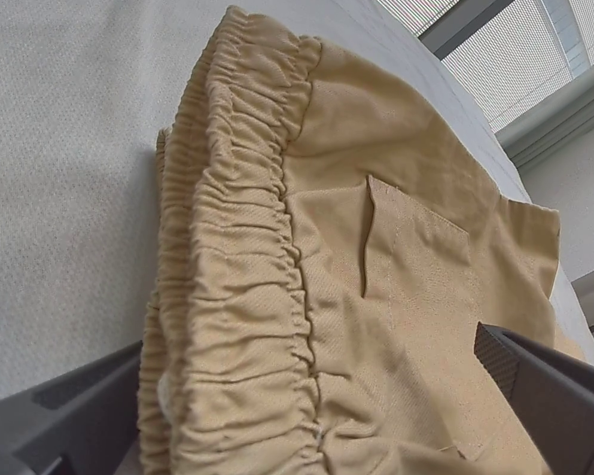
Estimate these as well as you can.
Tell me the distance between point 255,43 and point 548,258.
A) 197 millimeters B) 318 millimeters
-> B
What's the distance from my viewpoint to point 548,258?
A) 46 millimeters B) 80 millimeters C) 248 millimeters D) 141 millimeters
-> C
Is point 545,72 less than 600 millimeters out from the lens?
A) No B) Yes
-> A
